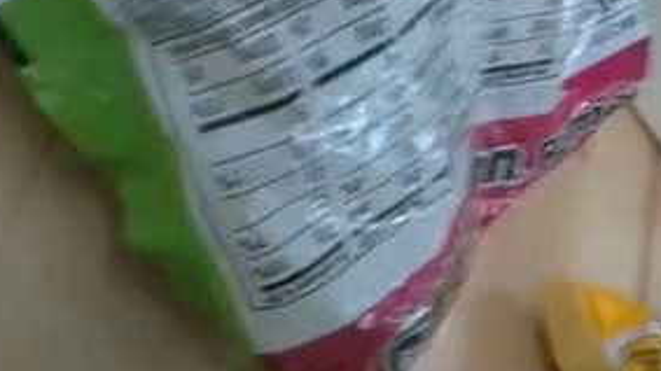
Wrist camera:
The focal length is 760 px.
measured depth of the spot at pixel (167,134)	0.090 meters
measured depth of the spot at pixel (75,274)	0.105 meters
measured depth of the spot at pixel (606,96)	0.166 meters
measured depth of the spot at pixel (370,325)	0.106 meters
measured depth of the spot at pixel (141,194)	0.096 meters
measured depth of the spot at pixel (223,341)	0.120 meters
